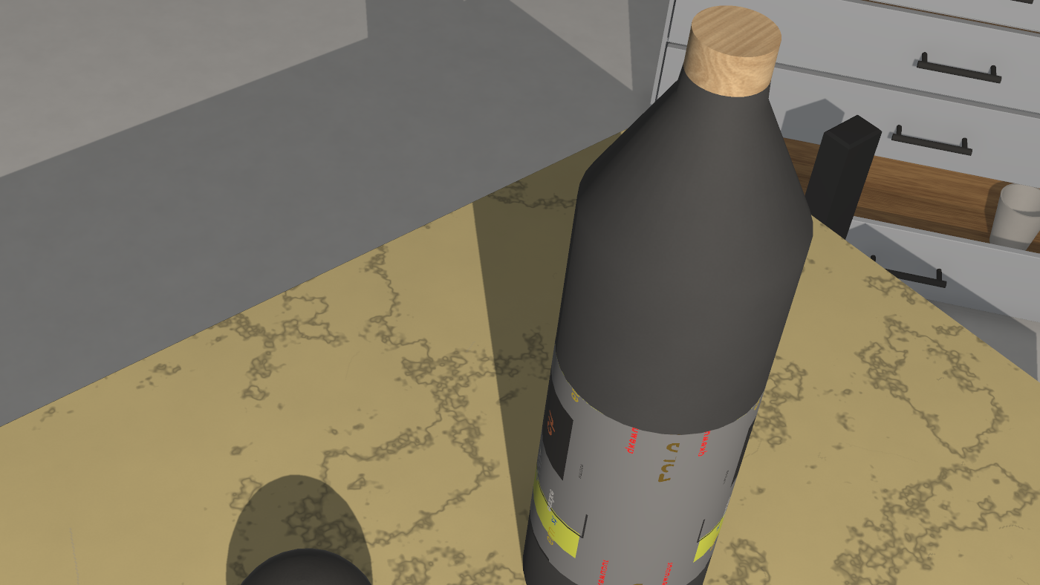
Q1. Could you estimate how far the point at x=825, y=74 is from the camera? Round it. Spell it out.
A1. two hundred fourteen centimetres

Q2. Could you estimate how far the bottle at pixel x=668, y=321 is from the camera? Round it. Spell it out.
A2. forty-nine centimetres

Q3. Could you estimate how far the point at x=758, y=268 is from the camera? Round it. Spell it out.
A3. forty-eight centimetres

Q4. Could you estimate how far the point at x=540, y=413 is from the camera? Round it. Spell it out.
A4. seventy-four centimetres

Q5. Could you estimate how far the point at x=1023, y=305 is from the camera? Round it. Spell it out.
A5. two hundred fifteen centimetres

Q6. Could you estimate how far the point at x=782, y=159 is from the camera? Round it. Spell it out.
A6. forty-eight centimetres

Q7. Distance of the point at x=567, y=206 from camera < 50 centimetres? (Y/N)
A7. N

Q8. What is the depth value of the point at x=443, y=193? Round it. Spell it out.
A8. two hundred twenty-eight centimetres

